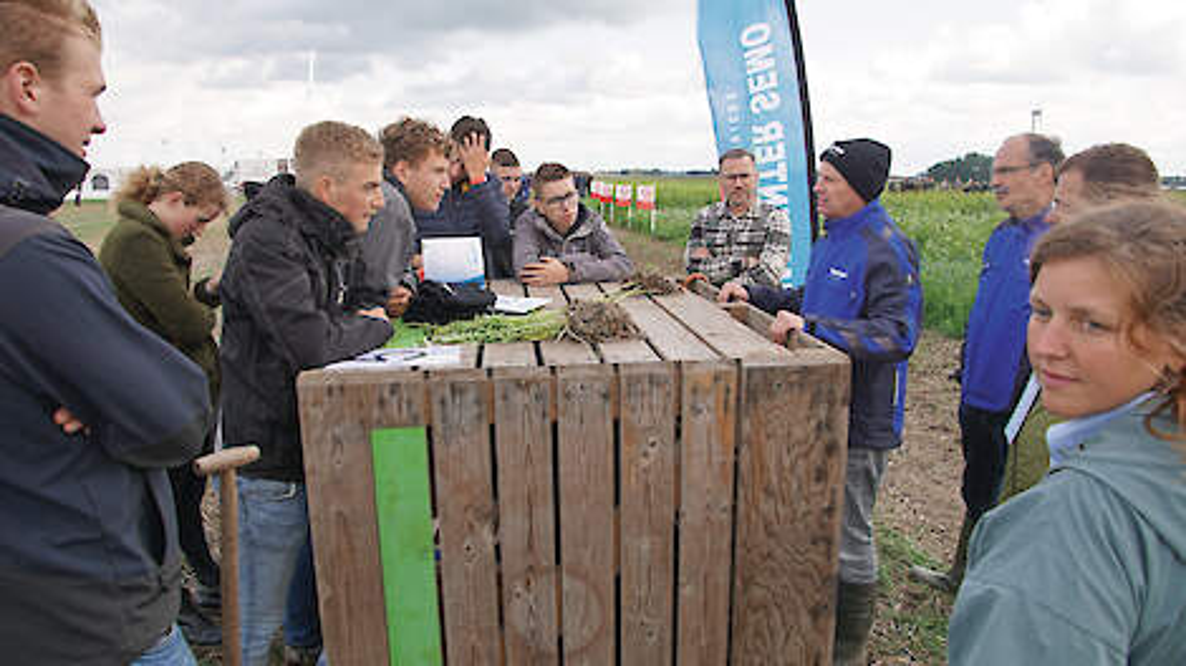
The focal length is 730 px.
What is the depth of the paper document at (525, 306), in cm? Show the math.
Opposite edges: (494, 302), (546, 306)
Actual span ≈ 23.2 cm
Span in the image = √((546 − 494)² + (306 − 302)²) = 52 px
Distance from the camera = focal length × actual span / span in the image = 730 × 23.2 / 52 = 325.7 cm
